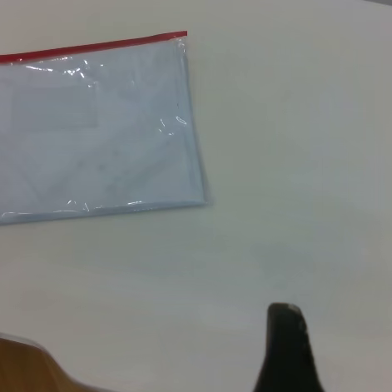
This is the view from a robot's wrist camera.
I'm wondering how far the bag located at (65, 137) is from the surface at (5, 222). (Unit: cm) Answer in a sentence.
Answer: A string stretched from the surface at (5, 222) to the bag located at (65, 137) would measure 11.6 centimeters.
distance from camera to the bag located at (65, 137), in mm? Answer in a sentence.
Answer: The depth of the bag located at (65, 137) is 569 millimeters.
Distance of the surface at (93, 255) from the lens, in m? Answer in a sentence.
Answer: From where the picture was taken, the surface at (93, 255) is about 0.501 meters away.
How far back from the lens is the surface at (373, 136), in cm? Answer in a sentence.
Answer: From where the picture was taken, the surface at (373, 136) is about 58.6 centimeters away.
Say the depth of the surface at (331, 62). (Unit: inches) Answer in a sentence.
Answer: The range from the camera to the surface at (331, 62) is 25.3 inches.
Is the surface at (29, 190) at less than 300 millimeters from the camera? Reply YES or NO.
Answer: NO
